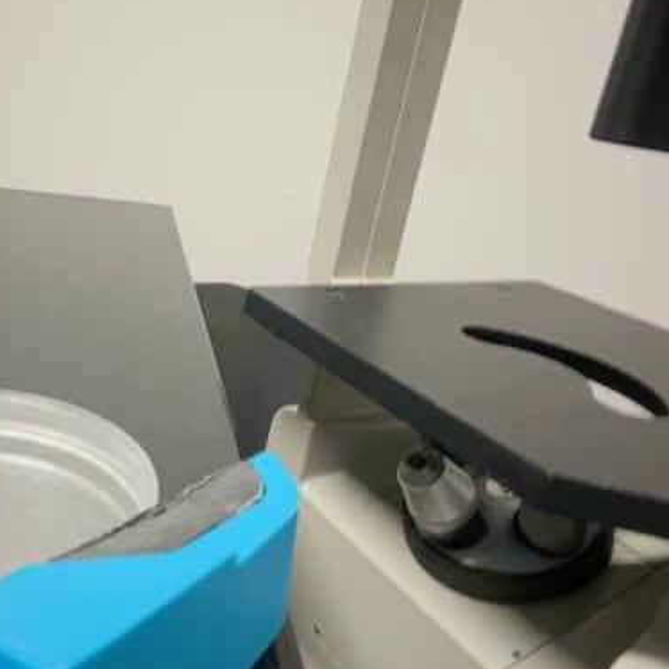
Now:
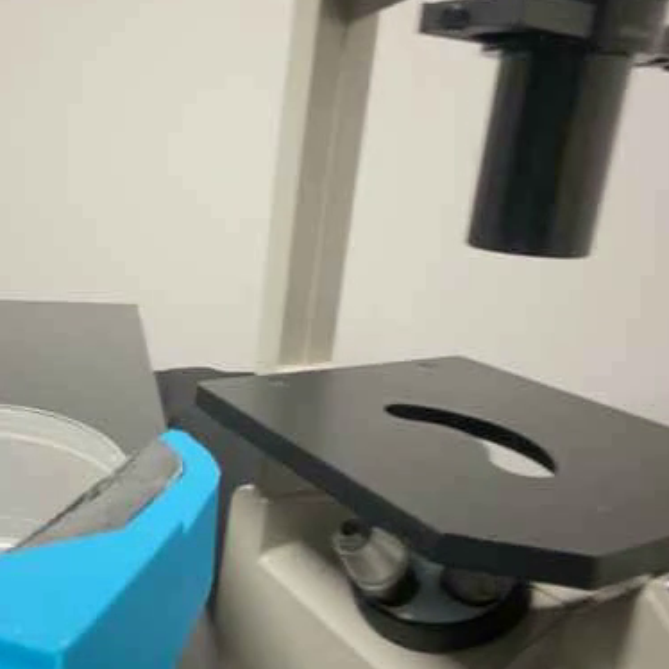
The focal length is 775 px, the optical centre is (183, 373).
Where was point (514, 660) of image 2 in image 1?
[587, 619]
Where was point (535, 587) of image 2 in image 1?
[620, 541]
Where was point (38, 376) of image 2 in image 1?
[65, 271]
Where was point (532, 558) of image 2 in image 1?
[653, 512]
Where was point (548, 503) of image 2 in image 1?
[664, 451]
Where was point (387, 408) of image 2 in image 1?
[464, 330]
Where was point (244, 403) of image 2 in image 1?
[303, 313]
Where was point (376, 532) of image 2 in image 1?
[449, 467]
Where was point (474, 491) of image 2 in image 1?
[581, 430]
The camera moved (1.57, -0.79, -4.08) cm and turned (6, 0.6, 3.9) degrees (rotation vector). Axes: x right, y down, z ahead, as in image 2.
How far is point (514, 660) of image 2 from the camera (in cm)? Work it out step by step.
In image 1: (587, 619)
Lens distortion: small
With the camera's turn undone = (587, 619) rotated by (-6, -0.6, -3.9) degrees = (611, 681)
Disparity in x = 611 - 514 = 97 px
Pixels from centre = 611 - 183 = 428 px
Depth = (focal length * move right - pixels from centre * move ahead) / disparity = (775 * 1.57 - 428 * (-4.08)) / 97 = (1216.75 - (-1746.24)) / 97 = 2962.99 / 97 = 30.5 cm
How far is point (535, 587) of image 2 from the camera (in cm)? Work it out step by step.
In image 1: (620, 541)
Lens distortion: too large to triangulate
Estimated depth ~ 33.4 cm
